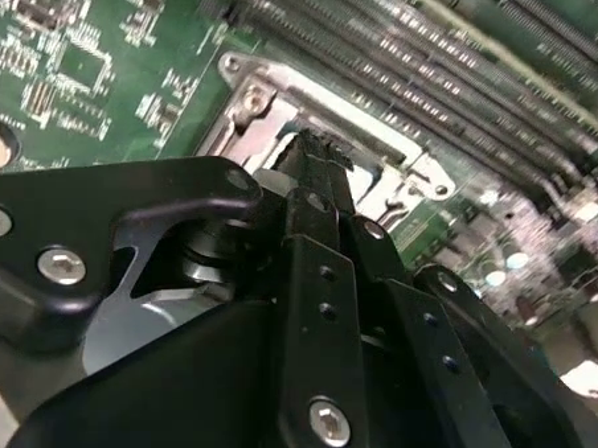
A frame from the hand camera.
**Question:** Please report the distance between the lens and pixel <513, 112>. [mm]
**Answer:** The camera is 185 mm from pixel <513, 112>.

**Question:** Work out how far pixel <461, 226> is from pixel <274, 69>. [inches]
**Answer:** They're about 4.0 in apart.

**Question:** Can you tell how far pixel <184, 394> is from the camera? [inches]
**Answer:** The depth is 2.6 in.

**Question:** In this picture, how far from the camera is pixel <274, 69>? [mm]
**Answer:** 177 mm from the camera.

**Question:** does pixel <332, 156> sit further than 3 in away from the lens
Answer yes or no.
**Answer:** Yes.

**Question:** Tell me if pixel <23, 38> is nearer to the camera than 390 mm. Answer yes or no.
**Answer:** Yes.

